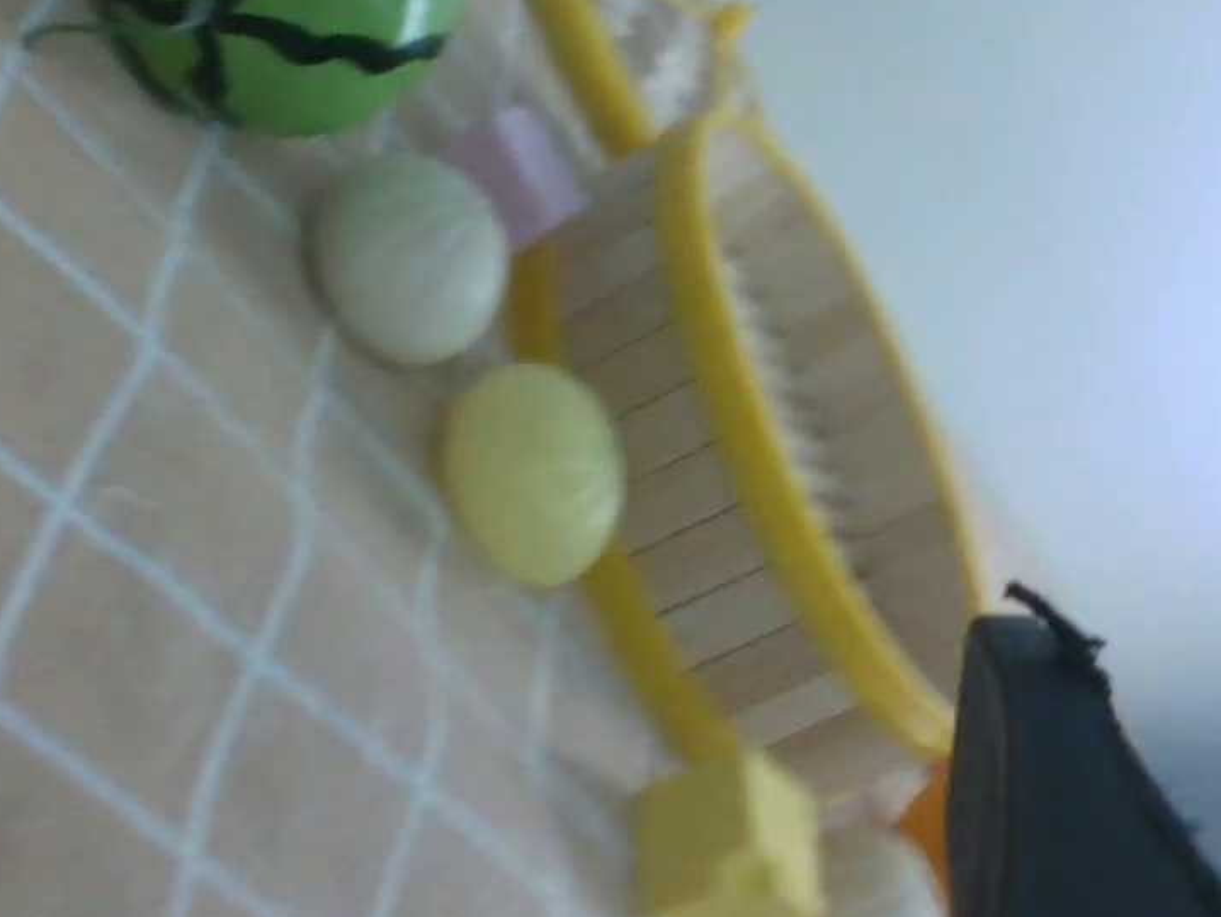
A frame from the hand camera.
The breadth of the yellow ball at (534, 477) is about 0.051 m.
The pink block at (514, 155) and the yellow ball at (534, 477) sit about 0.093 m from each other.
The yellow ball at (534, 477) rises 0.030 m from the table.
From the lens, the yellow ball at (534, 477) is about 0.374 m away.
